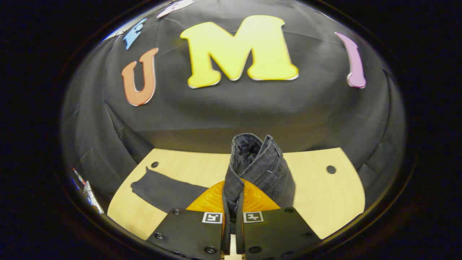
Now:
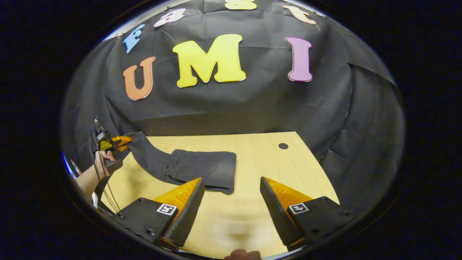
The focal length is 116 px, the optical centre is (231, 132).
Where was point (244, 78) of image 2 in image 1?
[296, 76]
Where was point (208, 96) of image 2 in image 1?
[237, 102]
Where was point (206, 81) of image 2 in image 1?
[235, 77]
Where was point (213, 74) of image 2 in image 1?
[246, 67]
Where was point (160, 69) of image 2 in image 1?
[164, 63]
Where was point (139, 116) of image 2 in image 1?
[143, 126]
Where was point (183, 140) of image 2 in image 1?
[202, 160]
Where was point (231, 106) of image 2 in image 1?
[273, 117]
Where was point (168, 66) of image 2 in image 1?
[175, 58]
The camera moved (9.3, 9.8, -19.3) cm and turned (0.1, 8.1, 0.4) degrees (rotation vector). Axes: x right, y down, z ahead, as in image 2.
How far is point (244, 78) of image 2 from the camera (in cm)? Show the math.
In image 1: (296, 76)
Lens distortion: too large to triangulate
Estimated depth ≈ 50.7 cm
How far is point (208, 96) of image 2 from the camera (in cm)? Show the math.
In image 1: (237, 102)
Lens distortion: too large to triangulate
Estimated depth ≈ 56.6 cm
